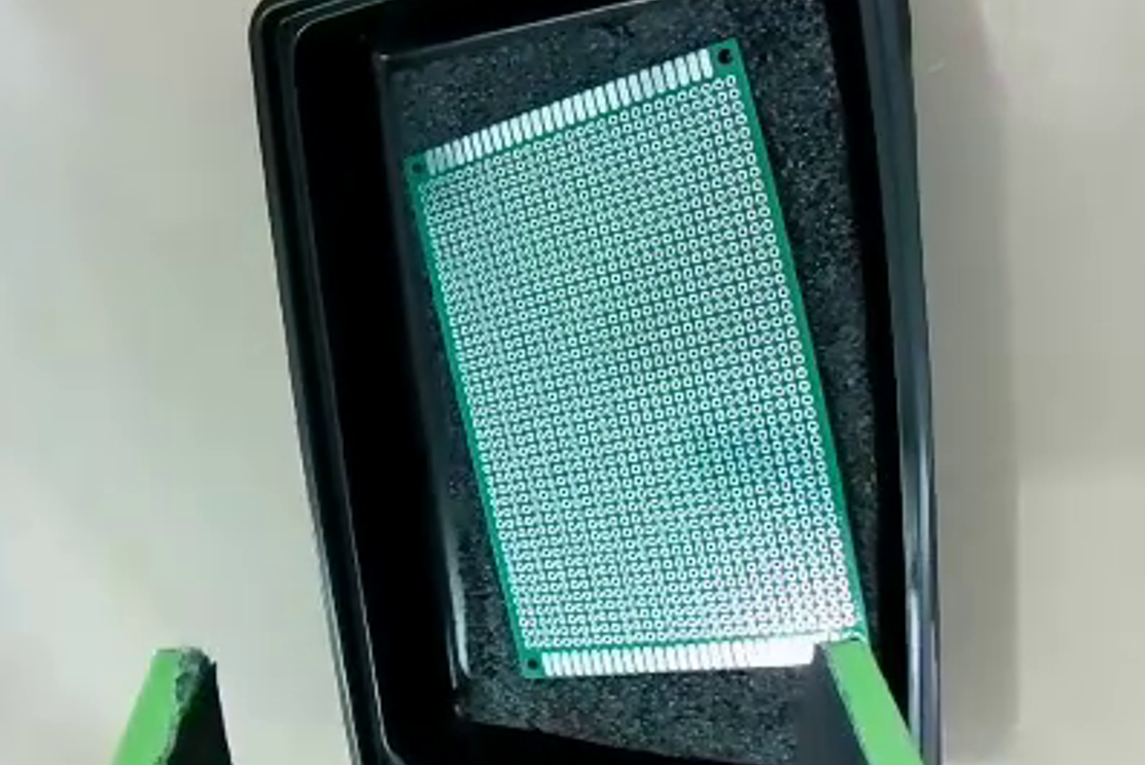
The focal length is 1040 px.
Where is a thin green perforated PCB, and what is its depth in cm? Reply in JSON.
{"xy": [604, 238], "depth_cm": 20.7}
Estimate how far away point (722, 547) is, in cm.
20.3
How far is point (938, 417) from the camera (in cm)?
18.6
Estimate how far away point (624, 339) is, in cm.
20.8
